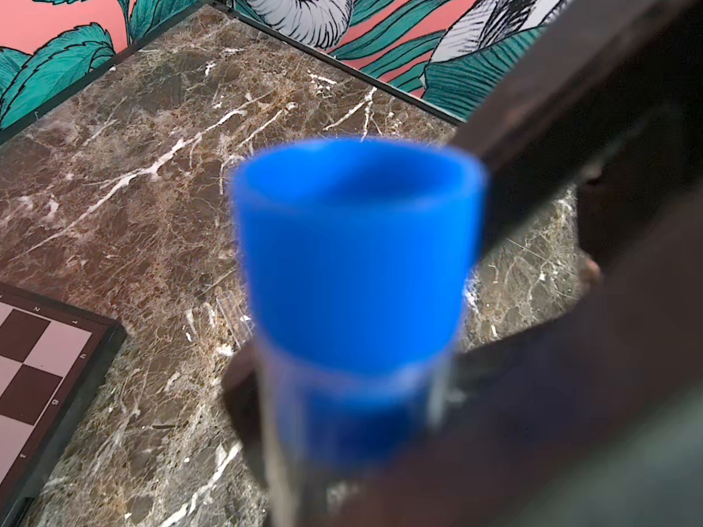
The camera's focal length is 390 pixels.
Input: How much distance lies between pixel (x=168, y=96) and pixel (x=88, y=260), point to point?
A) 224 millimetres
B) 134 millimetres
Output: A
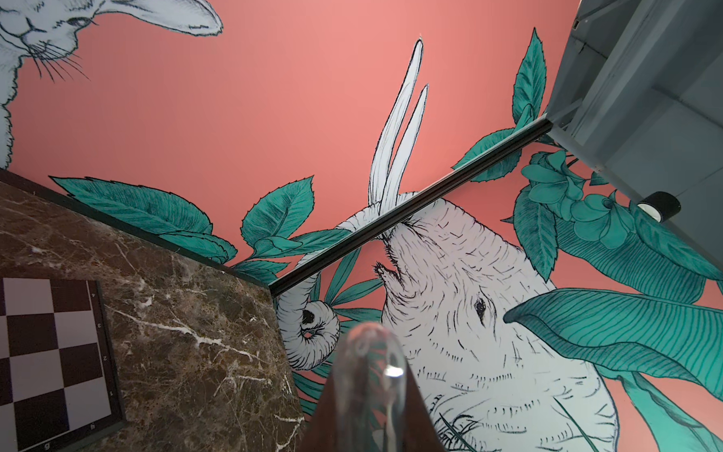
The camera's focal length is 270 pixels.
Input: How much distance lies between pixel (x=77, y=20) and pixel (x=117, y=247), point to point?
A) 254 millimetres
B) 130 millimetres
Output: A
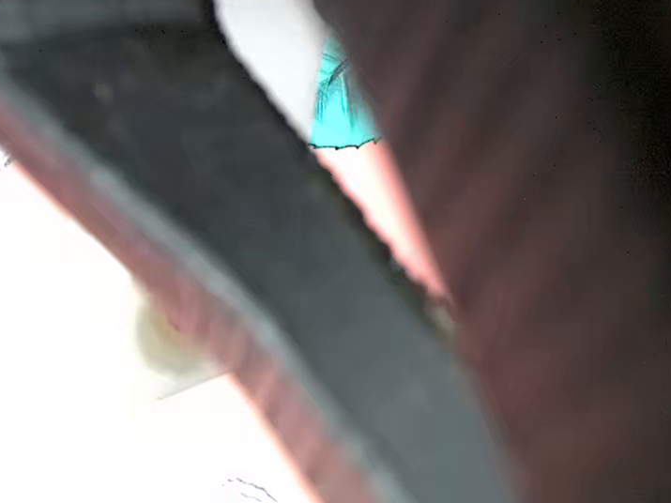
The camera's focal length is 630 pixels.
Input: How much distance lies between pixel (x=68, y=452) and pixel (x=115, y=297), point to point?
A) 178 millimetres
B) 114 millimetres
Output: B
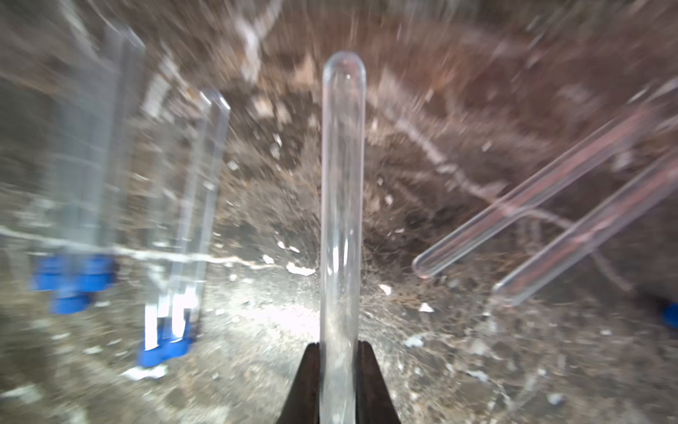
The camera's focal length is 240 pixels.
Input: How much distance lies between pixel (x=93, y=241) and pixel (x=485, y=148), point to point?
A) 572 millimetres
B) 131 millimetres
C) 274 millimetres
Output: C
